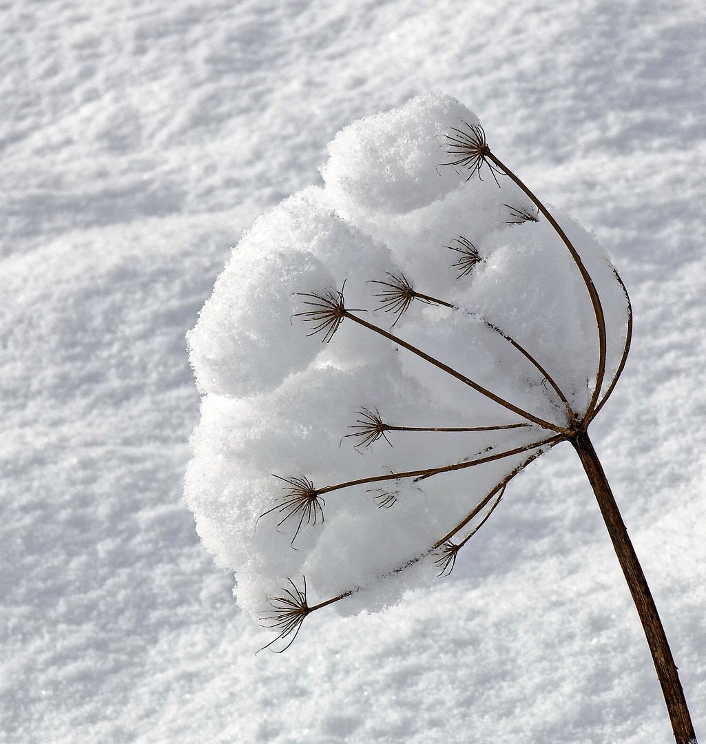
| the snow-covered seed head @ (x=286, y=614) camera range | 286 mm |
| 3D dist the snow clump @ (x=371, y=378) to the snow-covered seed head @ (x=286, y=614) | 60 mm |
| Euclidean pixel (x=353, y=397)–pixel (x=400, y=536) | 35 mm |
